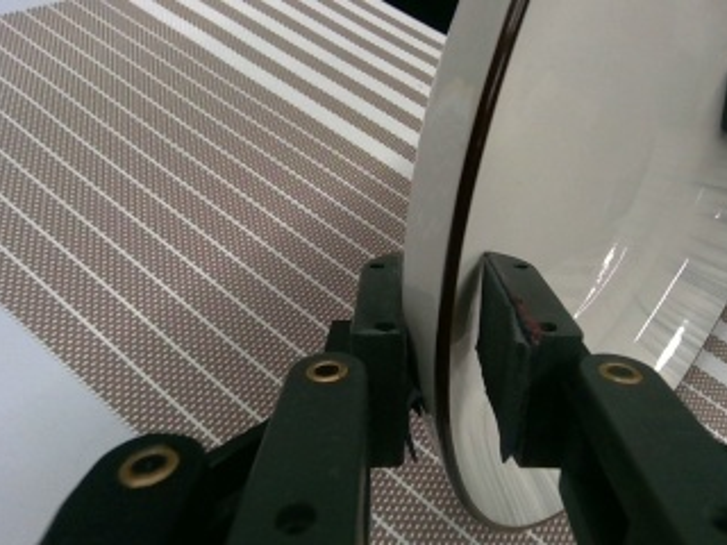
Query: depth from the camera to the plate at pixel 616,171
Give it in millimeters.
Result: Roughly 161 mm from the viewpoint.
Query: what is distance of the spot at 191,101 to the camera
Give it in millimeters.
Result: Estimated at 241 mm.
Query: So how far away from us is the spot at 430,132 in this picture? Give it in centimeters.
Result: Around 7.7 cm.
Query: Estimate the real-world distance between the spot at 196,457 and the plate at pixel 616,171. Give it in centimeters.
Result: It's about 15.6 cm.
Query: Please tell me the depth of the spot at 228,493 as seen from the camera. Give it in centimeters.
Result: Depth: 6.4 cm.
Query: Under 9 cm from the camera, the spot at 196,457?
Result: yes
